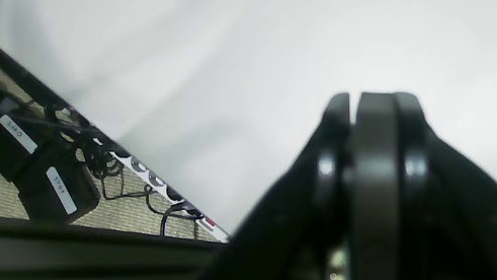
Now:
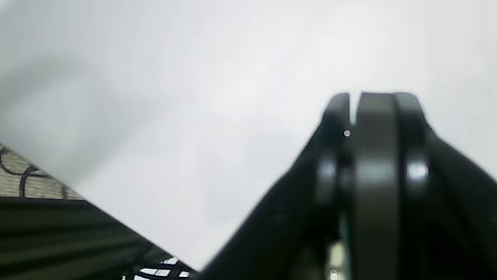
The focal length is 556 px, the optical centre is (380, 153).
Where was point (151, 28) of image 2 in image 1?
[306, 94]
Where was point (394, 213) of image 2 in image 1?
on the gripper
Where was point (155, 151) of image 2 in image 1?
hidden
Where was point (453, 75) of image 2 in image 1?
out of view
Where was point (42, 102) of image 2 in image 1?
[211, 158]
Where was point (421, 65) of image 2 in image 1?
out of view
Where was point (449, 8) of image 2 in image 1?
out of view
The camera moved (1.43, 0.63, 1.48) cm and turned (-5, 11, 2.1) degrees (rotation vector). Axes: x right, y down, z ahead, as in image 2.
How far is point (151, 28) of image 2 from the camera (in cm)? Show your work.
Same point in image 1: (306, 94)
Lens distortion: small
Corrected for the turn = (306, 94) rotated by (5, -11, -2.1) degrees = (188, 45)
Shift in x = 188 − 151 = 37 px
Pixels from centre = 188 − 380 = -192 px
Depth = (focal length × move right − pixels from centre × move ahead) ÷ shift = (556 × 1.43 − (-192) × 1.48) ÷ 37 = (795.08 − (-284.16)) ÷ 37 = 1079.24 ÷ 37 = 29.2 cm
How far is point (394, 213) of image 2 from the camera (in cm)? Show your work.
Same point in image 1: it moves with the camera, so can't triangulate
Depth by eye ≈ 9.2 cm
